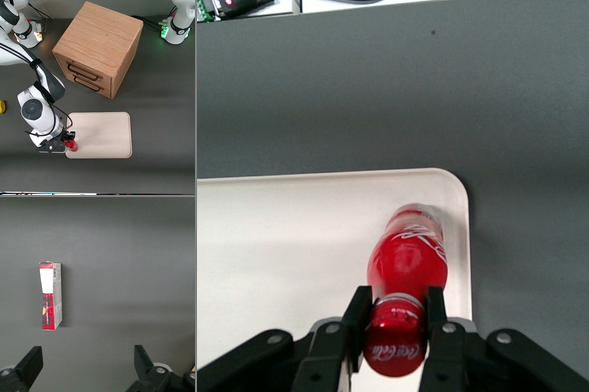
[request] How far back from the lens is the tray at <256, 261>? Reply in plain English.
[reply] The depth is 356 mm.
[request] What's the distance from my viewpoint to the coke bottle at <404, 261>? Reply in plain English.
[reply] Around 180 mm.
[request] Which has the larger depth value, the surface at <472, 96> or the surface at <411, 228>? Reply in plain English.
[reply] I think the surface at <472, 96>.
